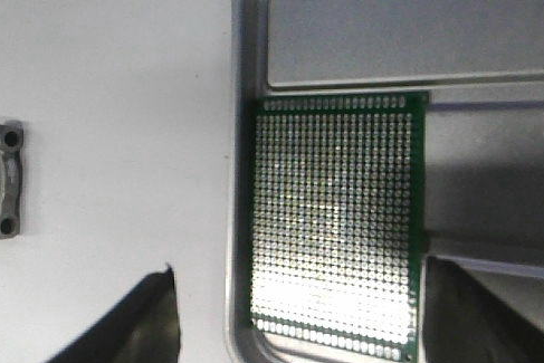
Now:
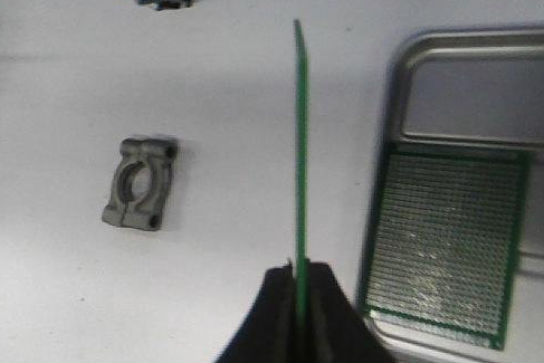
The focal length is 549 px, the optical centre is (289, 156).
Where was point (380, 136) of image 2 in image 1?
[239, 92]
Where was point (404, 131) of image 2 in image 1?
[269, 81]
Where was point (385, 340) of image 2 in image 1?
[280, 356]
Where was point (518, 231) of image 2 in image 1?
[420, 203]
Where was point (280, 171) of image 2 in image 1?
[137, 151]
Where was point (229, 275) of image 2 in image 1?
[99, 286]
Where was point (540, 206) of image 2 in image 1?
[442, 166]
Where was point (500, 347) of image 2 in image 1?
[413, 360]
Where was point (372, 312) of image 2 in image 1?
[259, 322]
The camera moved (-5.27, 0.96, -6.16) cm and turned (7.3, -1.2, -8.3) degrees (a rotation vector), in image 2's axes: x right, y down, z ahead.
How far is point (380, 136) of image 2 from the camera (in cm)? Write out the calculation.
In image 1: (239, 92)
Lens distortion: small
With the camera's turn undone = (239, 92) rotated by (-7.3, 1.2, 8.3) degrees = (256, 156)
Shift in x = 256 - 380 = -124 px
Pixels from centre = 256 - 289 = -33 px
Depth = (focal length * move right - pixels from centre * move ahead) / shift = (549 * (-5.27) - (-33) * (-6.16)) / (-124) = (-2893.23 - 203.28) / (-124) = -3096.51 / (-124) = 25.0 cm
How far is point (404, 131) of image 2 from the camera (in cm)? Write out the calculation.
In image 1: (269, 81)
Lens distortion: small
With the camera's turn undone = (269, 81) rotated by (-7.3, 1.2, 8.3) degrees = (287, 150)
Shift in x = 287 - 404 = -117 px
Pixels from centre = 287 - 289 = -2 px
Depth = (focal length * move right - pixels from centre * move ahead) / shift = (549 * (-5.27) - (-2) * (-6.16)) / (-117) = (-2893.23 - 12.32) / (-117) = -2905.55 / (-117) = 24.8 cm
